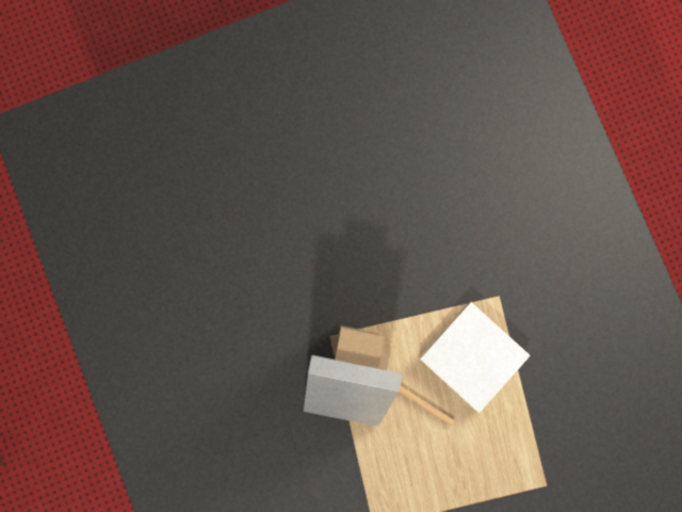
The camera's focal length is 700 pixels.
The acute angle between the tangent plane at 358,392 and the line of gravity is 21°.
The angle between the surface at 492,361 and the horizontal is 0°.
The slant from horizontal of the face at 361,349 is 0°.
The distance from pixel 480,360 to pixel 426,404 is 12.3cm.
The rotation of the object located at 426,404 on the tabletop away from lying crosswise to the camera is 33°.
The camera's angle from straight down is 5°.
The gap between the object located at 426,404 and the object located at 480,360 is 3.9cm.
